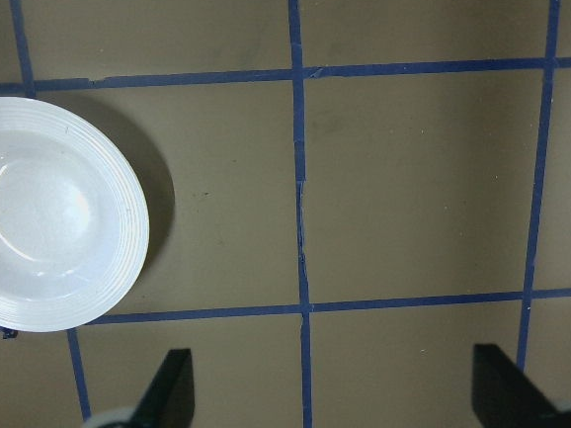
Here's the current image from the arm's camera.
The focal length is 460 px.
Please say if the plate at (63, 215) is on the left or right of the tool. Hmm, left.
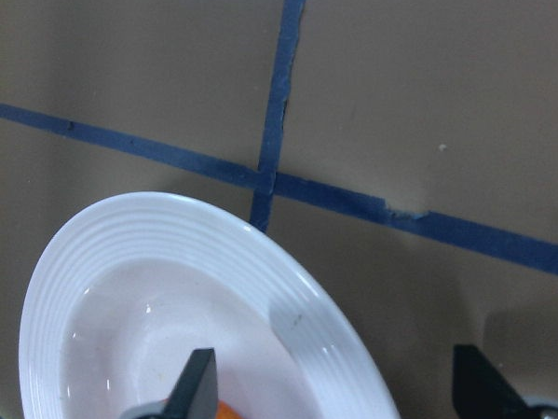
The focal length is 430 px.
Please say if the plate at (152, 276) is on the left or right of the tool. Hmm, left.
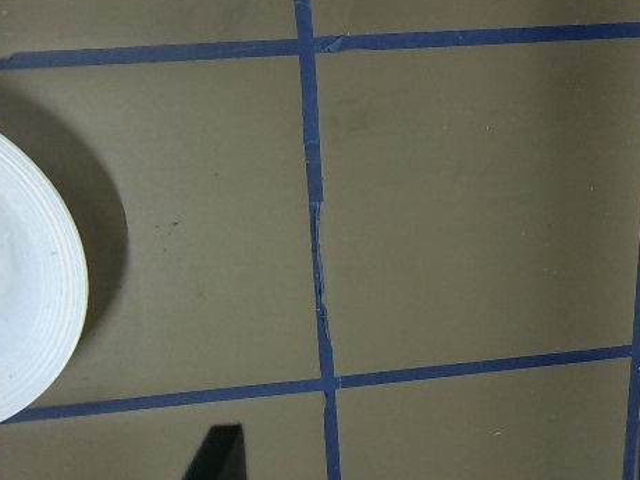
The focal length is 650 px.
Please say if the plate at (14, 265) is on the left or right of the tool. Hmm, left.
